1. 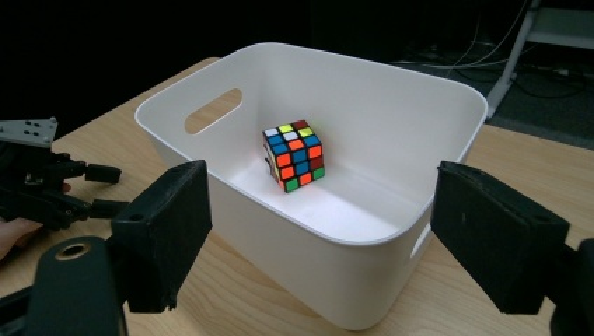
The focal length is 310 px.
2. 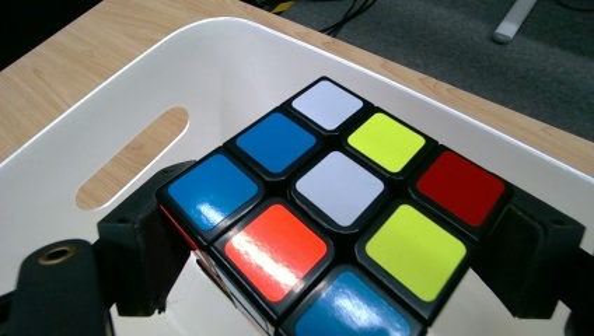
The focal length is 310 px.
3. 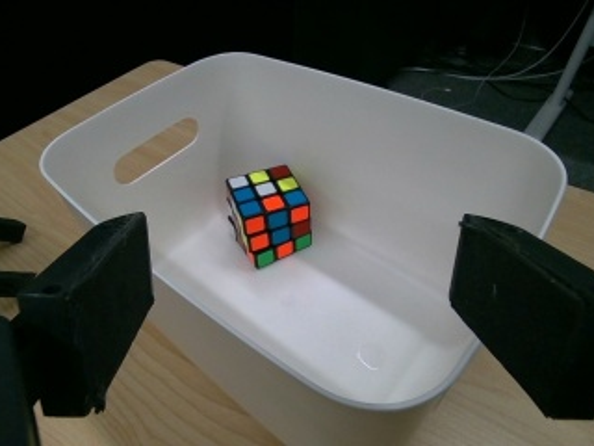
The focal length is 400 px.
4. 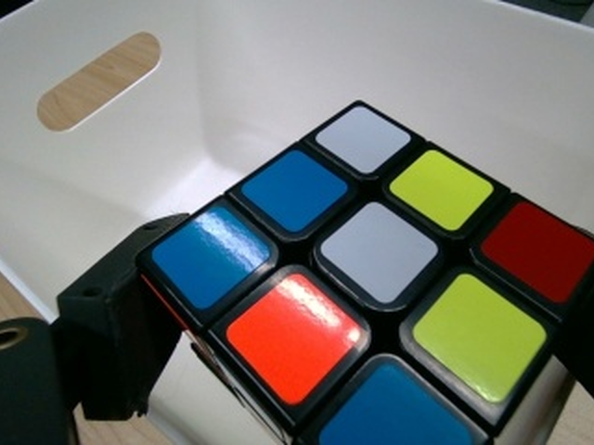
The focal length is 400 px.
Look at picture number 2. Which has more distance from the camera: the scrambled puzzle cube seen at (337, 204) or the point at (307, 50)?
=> The point at (307, 50).
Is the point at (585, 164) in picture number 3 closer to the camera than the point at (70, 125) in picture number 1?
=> No.
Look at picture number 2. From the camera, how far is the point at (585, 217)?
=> 12.2 centimetres.
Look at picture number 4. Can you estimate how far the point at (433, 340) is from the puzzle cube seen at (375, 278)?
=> 1.4 centimetres.
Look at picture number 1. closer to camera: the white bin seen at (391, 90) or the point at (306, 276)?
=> The point at (306, 276).
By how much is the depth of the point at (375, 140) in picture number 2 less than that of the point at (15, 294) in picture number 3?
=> 24.1 centimetres.
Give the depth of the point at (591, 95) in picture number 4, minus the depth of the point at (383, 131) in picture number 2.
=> 6.8 centimetres.
